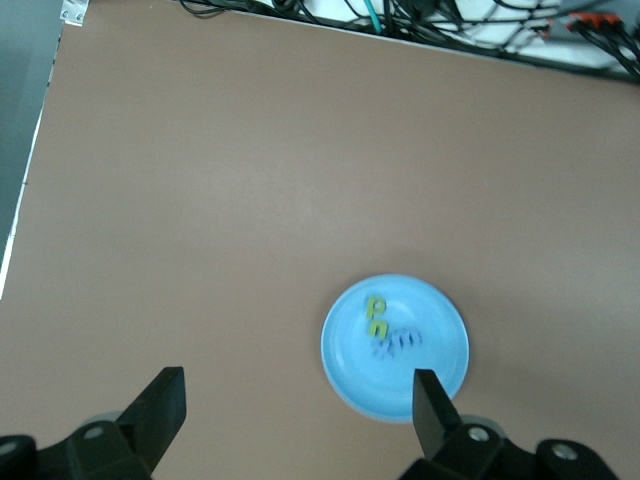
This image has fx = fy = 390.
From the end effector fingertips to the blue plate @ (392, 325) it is 40.7 centimeters.
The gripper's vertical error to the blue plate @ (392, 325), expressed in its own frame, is 8.7 centimeters down.
